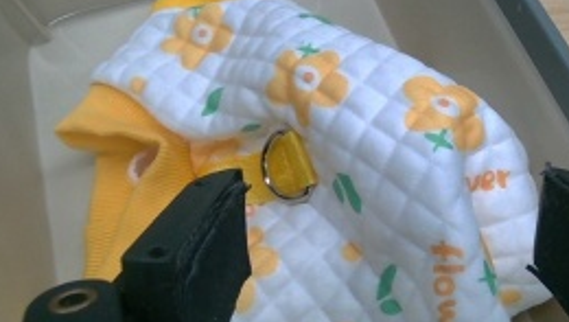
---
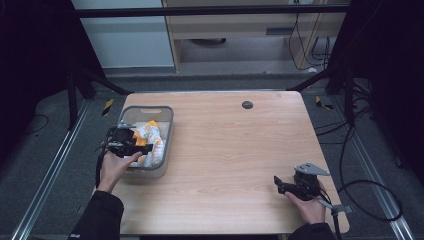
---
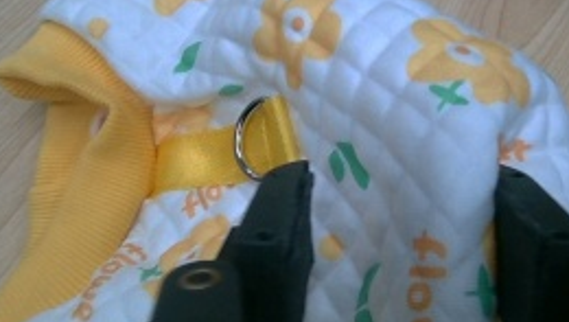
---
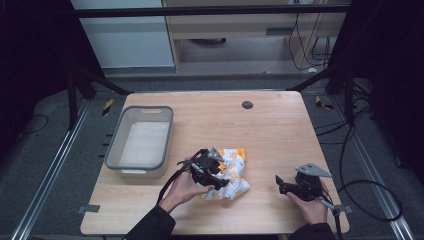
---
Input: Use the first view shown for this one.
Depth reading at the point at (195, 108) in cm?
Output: Somewhere near 18.5 centimetres.
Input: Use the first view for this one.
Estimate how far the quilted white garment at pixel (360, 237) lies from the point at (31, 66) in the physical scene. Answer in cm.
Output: Estimated: 18.6 centimetres.
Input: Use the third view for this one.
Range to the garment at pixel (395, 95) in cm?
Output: Around 9.1 centimetres.
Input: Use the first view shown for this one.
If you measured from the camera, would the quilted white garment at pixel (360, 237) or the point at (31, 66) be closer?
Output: Pretty sure it's the quilted white garment at pixel (360, 237).
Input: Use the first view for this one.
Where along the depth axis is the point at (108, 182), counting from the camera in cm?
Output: Around 20.0 centimetres.
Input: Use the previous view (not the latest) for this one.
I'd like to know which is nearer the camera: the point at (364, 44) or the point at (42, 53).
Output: the point at (364, 44)
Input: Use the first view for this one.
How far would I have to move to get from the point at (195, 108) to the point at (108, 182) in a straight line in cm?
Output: About 4.9 centimetres, straight-line.
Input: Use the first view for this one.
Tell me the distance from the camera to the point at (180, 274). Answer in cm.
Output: Close to 7.0 centimetres.
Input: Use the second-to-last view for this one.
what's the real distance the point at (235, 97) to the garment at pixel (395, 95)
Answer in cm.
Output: 6.1 centimetres or so.
